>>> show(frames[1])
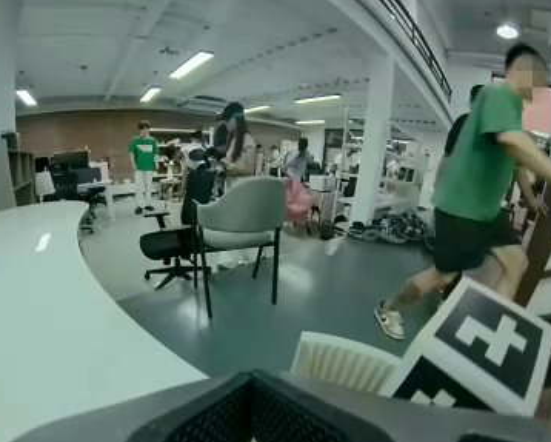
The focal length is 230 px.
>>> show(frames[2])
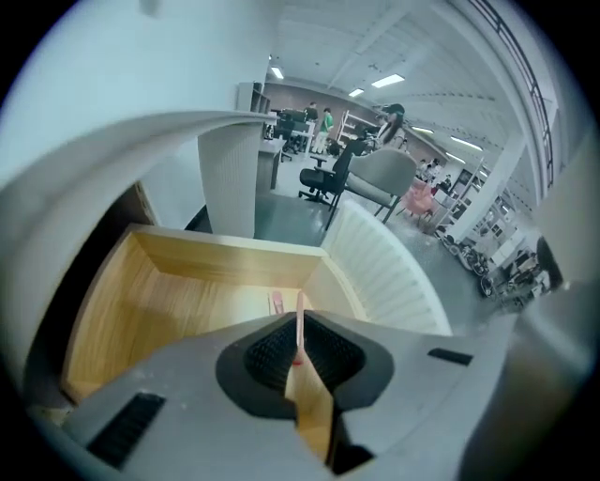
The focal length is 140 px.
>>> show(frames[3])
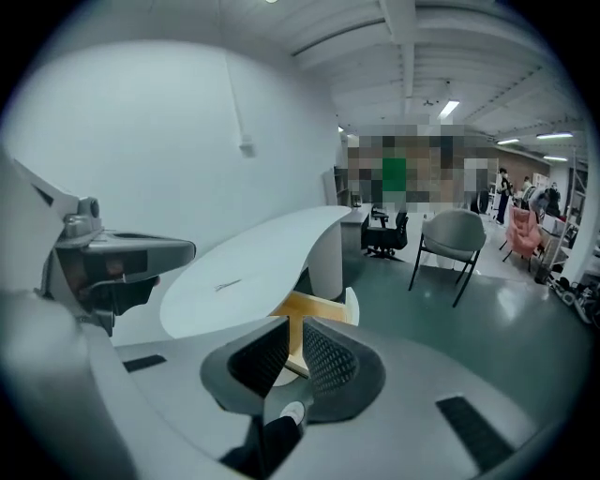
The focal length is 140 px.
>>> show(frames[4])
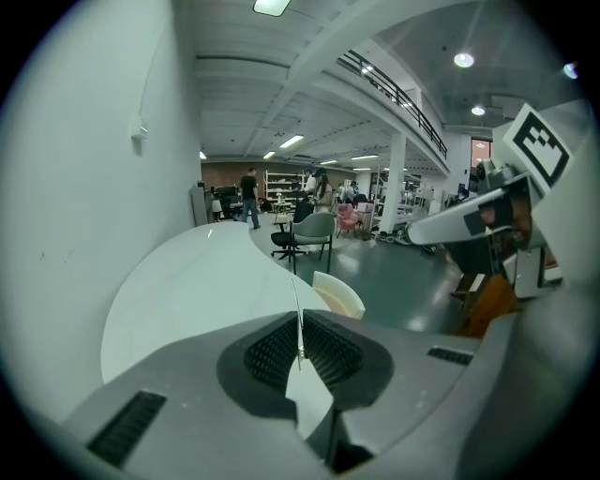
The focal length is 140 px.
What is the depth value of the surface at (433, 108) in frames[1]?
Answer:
~4.46 m
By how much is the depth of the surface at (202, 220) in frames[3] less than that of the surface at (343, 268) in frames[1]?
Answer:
1.40 m
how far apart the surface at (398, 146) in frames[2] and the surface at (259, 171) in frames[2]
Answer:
~1.54 m
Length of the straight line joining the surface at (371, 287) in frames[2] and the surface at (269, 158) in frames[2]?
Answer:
~1.46 m
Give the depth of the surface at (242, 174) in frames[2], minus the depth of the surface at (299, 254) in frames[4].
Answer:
-1.69 m
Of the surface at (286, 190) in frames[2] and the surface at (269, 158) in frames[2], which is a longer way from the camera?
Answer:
The surface at (286, 190) in frames[2]
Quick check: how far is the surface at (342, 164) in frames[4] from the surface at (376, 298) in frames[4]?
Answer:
~5.07 m
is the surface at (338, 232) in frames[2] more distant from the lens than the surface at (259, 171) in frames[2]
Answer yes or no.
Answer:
No
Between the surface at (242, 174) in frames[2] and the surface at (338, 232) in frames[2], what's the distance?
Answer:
~0.60 m
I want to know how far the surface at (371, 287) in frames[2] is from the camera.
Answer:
~0.13 m
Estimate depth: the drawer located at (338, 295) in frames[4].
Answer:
~0.52 m
